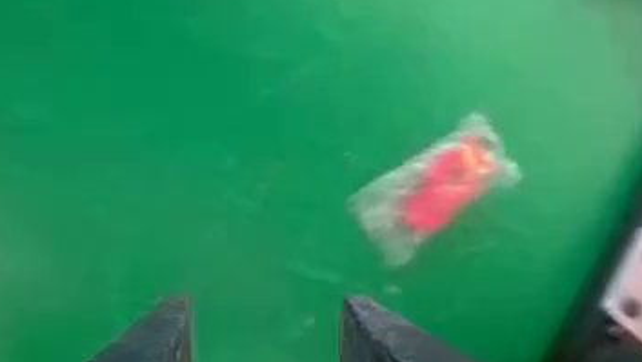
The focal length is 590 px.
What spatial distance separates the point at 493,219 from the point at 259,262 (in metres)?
0.12

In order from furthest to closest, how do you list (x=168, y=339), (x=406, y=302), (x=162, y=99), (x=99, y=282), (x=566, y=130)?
1. (x=566, y=130)
2. (x=406, y=302)
3. (x=162, y=99)
4. (x=99, y=282)
5. (x=168, y=339)

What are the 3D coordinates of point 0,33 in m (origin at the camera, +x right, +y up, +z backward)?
(-0.138, 0.064, -0.241)

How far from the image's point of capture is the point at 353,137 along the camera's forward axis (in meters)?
0.29

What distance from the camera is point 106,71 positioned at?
255mm

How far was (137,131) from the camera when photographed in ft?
0.84

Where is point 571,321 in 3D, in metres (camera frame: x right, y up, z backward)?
(0.122, -0.070, -0.310)

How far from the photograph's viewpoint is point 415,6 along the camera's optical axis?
315mm

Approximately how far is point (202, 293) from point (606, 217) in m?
0.21

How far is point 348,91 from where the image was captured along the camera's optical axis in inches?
11.56

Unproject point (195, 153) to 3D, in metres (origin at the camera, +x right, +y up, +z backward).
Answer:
(-0.057, 0.012, -0.262)

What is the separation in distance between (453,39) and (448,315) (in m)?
0.14

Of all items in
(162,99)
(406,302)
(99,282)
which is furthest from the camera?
(406,302)

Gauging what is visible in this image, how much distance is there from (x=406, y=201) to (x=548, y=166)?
8.3cm

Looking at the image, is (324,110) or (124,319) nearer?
(124,319)

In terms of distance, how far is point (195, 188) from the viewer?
26.0 cm

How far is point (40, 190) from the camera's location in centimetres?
23.6

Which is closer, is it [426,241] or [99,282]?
[99,282]

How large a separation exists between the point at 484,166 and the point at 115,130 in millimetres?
180

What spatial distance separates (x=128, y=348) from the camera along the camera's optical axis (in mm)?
77

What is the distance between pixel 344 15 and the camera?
11.83 inches

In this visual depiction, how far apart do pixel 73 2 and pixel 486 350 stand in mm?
250

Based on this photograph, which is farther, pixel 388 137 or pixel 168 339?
pixel 388 137
